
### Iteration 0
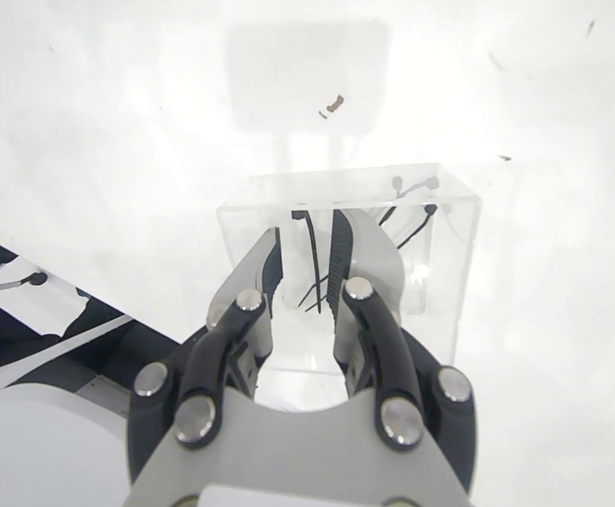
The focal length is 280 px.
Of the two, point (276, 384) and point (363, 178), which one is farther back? Point (276, 384)
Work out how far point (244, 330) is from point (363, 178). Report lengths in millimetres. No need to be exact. 87 mm
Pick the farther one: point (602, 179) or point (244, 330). Point (602, 179)
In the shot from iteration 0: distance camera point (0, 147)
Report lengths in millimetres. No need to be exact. 155 mm
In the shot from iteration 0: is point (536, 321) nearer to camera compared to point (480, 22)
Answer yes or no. No

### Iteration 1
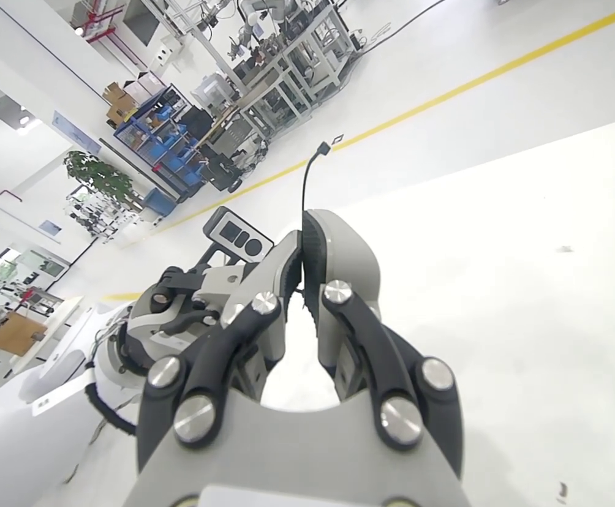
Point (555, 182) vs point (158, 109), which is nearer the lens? Point (555, 182)
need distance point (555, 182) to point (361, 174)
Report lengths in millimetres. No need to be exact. 1725 mm
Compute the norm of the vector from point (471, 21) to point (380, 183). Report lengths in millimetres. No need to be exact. 2020 mm
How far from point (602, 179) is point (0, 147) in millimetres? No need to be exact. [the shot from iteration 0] 314 mm
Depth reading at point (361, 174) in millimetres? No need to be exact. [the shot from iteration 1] 1989 mm
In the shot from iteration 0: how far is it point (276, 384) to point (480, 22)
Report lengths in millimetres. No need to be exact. 250 mm
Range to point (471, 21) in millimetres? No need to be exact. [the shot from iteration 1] 2317 mm
